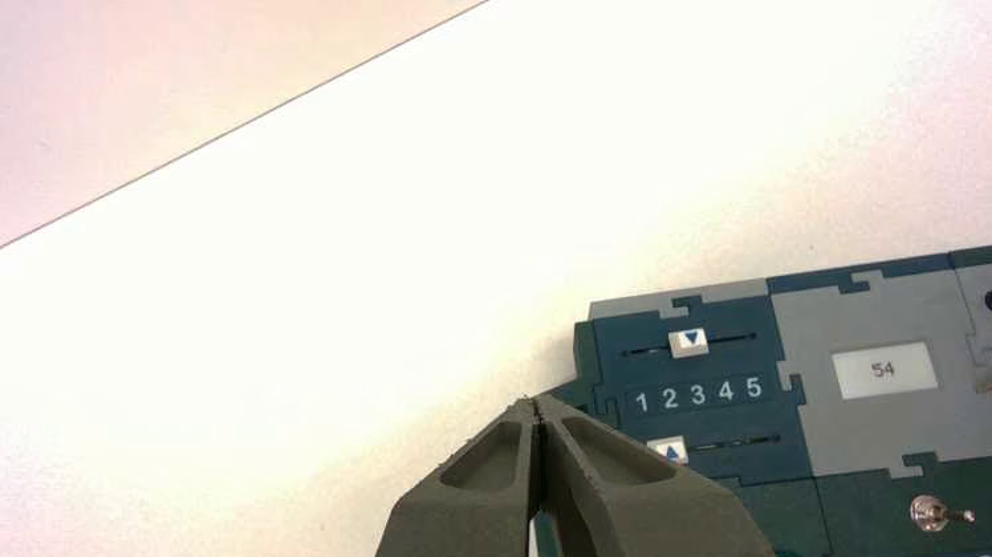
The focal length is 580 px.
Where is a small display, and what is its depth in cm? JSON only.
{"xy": [883, 370], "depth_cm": 30.5}
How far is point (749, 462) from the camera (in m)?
0.300
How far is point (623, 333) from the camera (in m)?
0.325
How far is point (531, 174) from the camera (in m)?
0.452
